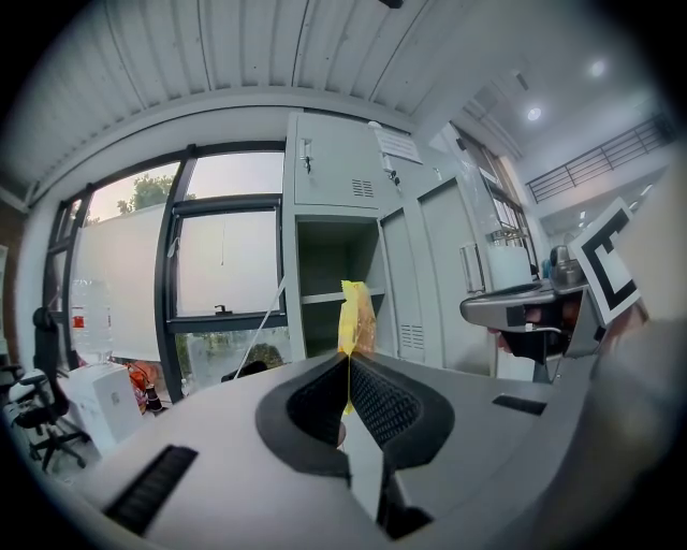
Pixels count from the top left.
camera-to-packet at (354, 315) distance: 12.3 centimetres
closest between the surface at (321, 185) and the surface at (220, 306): the surface at (321, 185)
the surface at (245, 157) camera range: 113.2 centimetres
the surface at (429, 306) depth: 33.0 centimetres
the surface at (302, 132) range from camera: 44.4 centimetres
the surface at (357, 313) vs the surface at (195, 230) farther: the surface at (195, 230)
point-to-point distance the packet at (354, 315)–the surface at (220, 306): 113.2 centimetres
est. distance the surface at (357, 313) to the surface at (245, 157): 173.0 centimetres
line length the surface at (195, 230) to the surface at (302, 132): 105.3 centimetres
